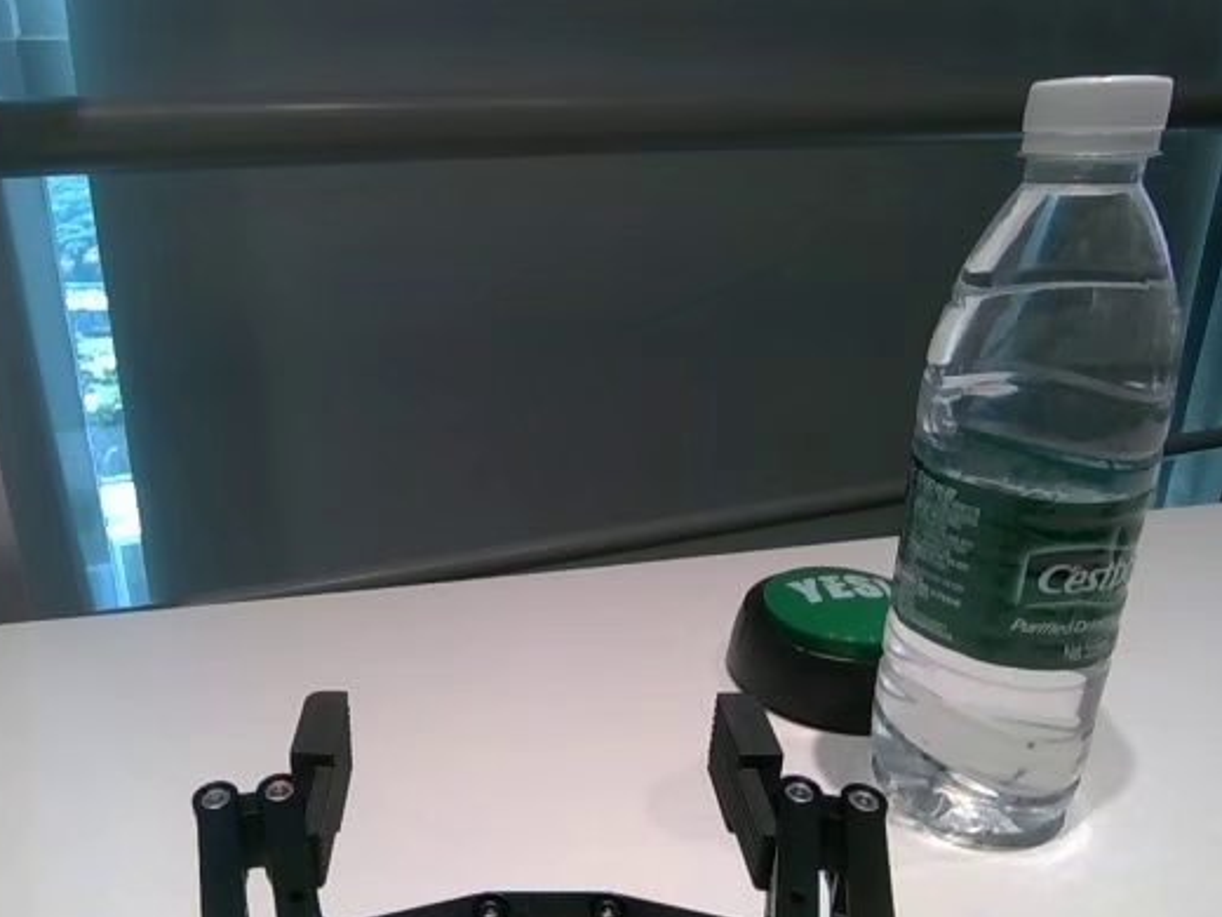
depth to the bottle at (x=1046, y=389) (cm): 24.0
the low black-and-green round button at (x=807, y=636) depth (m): 0.345
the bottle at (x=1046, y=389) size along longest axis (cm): 22.2
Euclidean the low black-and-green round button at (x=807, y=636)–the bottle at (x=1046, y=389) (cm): 13.7
